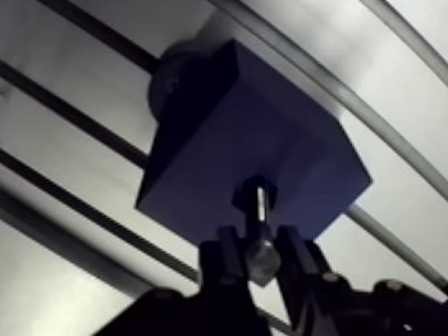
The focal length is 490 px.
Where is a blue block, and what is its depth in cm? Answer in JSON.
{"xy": [246, 130], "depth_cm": 19.1}
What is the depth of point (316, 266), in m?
0.147
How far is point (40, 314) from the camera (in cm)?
33.8
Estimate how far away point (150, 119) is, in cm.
26.8
